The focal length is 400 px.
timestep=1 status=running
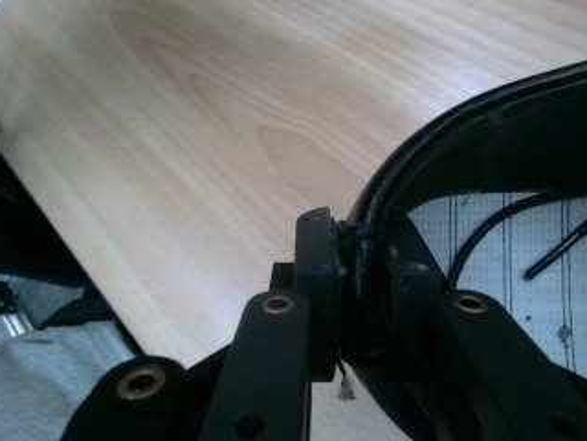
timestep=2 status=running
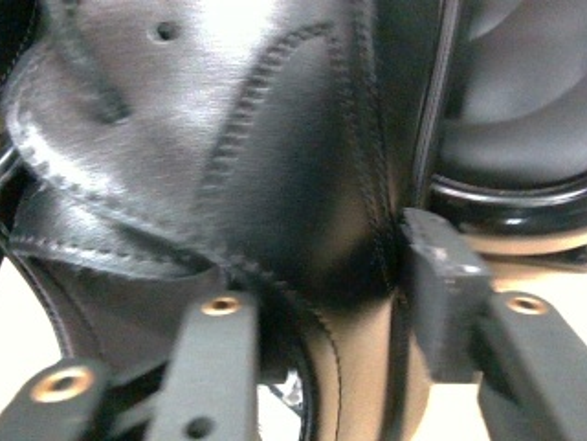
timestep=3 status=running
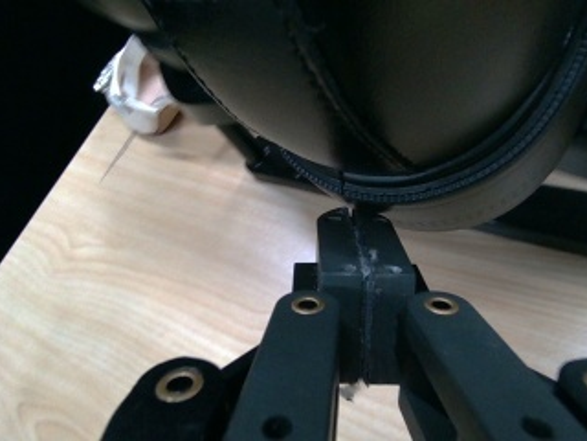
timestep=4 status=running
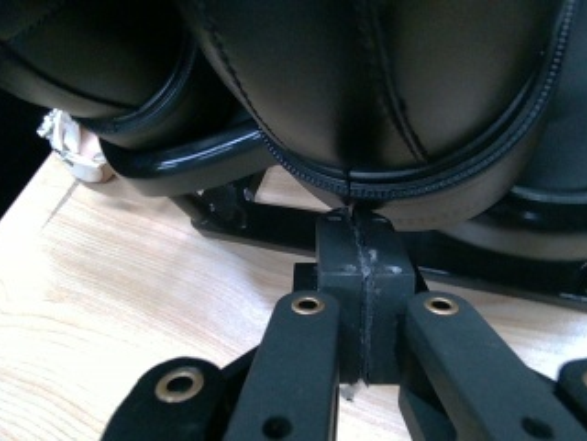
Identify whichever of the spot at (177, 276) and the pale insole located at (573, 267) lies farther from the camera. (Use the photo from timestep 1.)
The spot at (177, 276).
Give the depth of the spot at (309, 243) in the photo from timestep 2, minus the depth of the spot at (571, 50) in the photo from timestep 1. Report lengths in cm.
-6.6 cm.
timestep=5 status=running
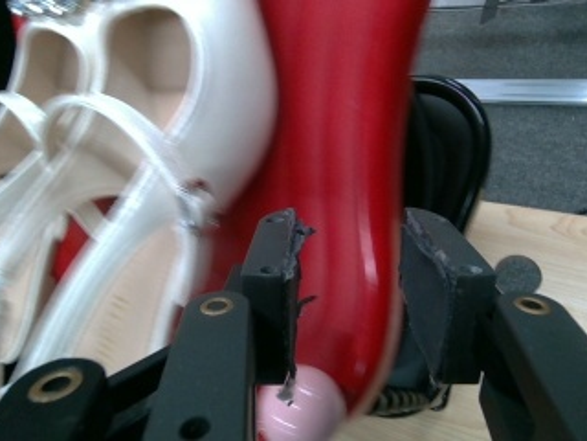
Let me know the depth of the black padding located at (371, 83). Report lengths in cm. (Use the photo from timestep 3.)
6.7 cm.
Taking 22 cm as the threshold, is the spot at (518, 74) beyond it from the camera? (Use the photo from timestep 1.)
No.
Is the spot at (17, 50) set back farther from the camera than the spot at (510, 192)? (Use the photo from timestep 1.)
Yes.
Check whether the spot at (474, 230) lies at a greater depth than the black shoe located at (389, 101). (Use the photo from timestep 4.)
Yes.
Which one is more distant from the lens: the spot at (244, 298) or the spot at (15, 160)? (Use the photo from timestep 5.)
The spot at (15, 160).
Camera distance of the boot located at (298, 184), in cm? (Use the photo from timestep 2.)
7.5 cm.
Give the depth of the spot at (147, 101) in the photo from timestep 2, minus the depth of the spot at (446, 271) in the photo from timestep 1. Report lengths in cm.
-7.8 cm.
